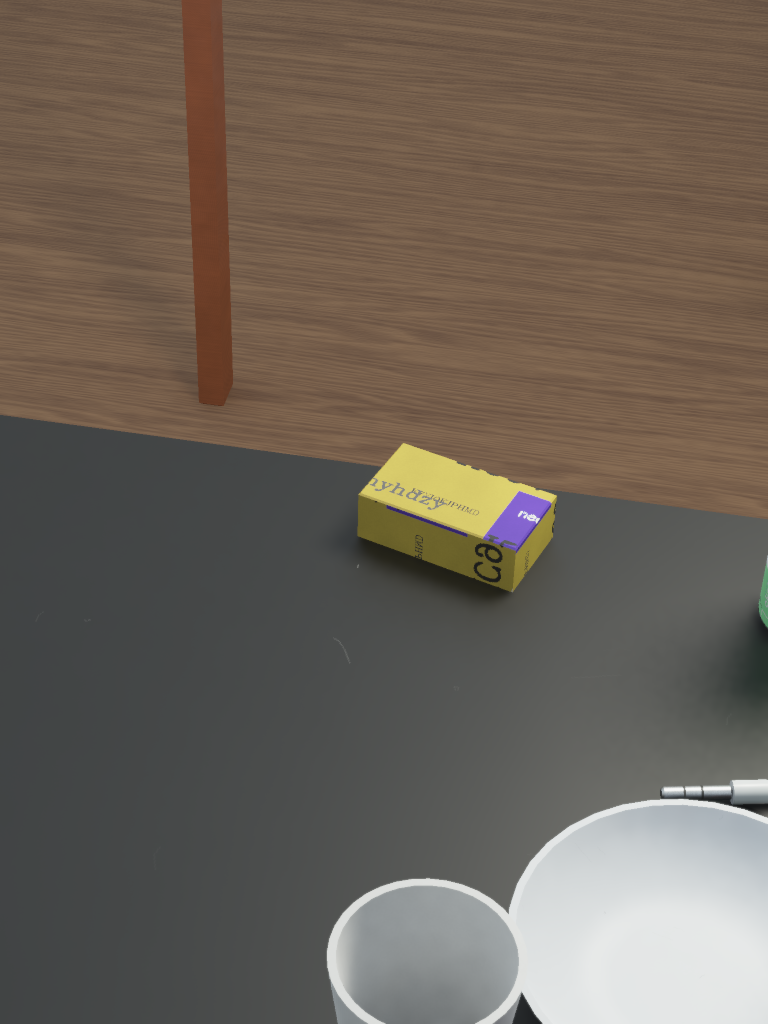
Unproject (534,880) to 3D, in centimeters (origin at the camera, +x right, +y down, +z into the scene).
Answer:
(5.8, 14.3, 79.6)

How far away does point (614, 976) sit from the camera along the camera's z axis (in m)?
0.789

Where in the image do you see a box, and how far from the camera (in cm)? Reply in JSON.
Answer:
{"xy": [456, 516], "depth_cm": 96.3}

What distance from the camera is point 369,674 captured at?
3.016ft

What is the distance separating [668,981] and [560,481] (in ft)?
5.705

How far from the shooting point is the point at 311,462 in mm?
1036

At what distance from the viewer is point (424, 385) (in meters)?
2.656

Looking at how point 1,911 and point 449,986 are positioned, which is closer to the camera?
point 449,986

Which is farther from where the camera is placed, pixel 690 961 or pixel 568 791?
pixel 568 791

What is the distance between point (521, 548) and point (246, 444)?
5.314 ft

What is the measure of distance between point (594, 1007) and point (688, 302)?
6.963ft

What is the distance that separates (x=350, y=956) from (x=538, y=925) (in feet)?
0.343

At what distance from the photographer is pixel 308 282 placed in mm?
2834

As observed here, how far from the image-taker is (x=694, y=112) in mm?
3230

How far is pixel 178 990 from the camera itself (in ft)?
2.574

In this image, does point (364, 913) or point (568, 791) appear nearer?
point (364, 913)

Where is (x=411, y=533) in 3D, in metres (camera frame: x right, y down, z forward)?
(0.013, 0.010, 0.972)

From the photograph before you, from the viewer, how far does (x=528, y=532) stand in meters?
0.956
